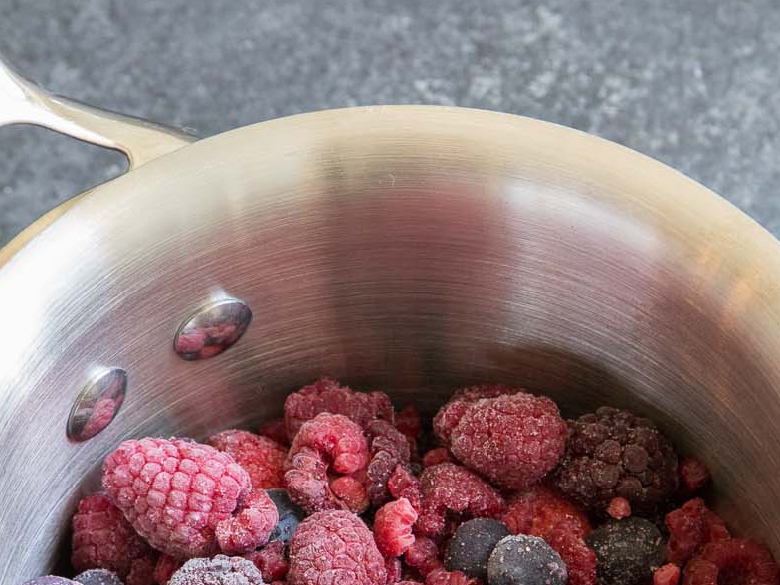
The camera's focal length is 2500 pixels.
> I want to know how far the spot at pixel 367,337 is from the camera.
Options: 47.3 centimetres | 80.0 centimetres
47.3 centimetres
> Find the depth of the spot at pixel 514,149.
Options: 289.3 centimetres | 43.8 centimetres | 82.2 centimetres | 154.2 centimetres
43.8 centimetres
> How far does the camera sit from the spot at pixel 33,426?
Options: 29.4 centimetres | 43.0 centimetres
43.0 centimetres
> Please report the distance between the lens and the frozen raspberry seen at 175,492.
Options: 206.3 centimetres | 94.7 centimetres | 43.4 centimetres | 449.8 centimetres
43.4 centimetres
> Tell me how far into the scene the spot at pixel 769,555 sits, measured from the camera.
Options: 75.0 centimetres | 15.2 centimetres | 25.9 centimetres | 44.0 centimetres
44.0 centimetres
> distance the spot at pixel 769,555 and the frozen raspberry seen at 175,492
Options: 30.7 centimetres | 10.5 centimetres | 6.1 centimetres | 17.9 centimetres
10.5 centimetres
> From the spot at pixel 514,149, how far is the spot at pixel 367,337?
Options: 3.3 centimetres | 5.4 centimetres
5.4 centimetres
